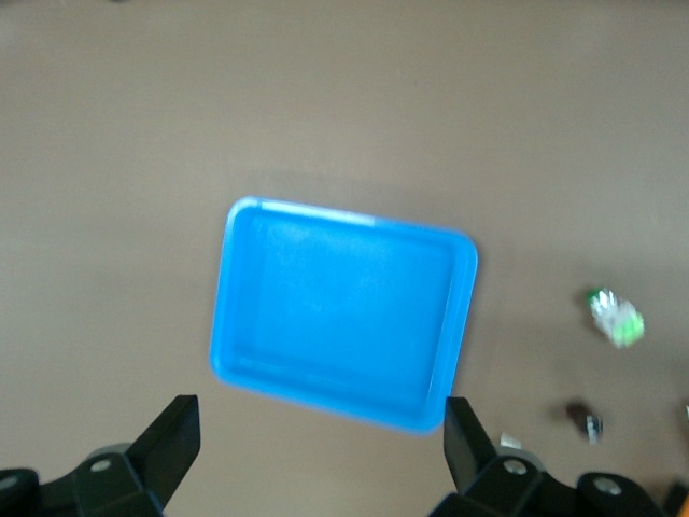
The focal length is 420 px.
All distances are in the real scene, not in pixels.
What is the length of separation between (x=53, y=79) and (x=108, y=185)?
0.601 feet

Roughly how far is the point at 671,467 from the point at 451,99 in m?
0.53

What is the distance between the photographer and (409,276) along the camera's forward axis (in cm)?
55.0

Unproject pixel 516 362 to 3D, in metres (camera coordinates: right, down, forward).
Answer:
(0.217, 0.128, 0.535)

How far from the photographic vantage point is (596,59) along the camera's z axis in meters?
0.49

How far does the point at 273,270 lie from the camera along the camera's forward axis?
23.09 inches

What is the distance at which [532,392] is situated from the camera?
53.5 centimetres

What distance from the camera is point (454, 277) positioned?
531 millimetres

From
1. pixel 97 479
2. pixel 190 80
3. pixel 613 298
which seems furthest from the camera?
pixel 190 80

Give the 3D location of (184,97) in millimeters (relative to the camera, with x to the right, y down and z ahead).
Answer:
(-232, -236, 590)

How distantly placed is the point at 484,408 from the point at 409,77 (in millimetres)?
441

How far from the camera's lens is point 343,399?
0.57 meters

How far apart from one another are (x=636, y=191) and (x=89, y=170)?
0.75 metres

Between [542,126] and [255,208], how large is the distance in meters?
0.38

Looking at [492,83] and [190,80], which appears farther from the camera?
[190,80]

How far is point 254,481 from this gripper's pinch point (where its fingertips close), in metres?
0.55

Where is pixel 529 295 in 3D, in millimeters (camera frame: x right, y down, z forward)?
(229, 41, 525)

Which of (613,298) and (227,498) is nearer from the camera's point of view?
(613,298)

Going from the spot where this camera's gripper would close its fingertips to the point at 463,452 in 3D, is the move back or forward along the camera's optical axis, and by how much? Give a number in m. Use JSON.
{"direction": "back", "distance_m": 0.039}

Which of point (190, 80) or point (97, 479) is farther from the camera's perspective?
point (190, 80)

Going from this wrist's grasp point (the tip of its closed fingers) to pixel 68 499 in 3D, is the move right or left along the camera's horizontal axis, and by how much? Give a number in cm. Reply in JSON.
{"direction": "left", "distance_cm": 5.6}

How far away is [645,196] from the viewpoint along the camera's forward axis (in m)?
0.49

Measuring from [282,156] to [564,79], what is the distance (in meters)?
0.36

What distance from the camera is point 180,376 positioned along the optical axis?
631mm

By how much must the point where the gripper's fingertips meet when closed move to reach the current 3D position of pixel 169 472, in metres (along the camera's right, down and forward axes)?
(-0.044, 0.002, -0.037)

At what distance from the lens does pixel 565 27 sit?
0.49 meters

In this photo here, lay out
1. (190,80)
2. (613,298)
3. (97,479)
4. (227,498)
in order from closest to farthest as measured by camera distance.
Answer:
(97,479)
(613,298)
(190,80)
(227,498)
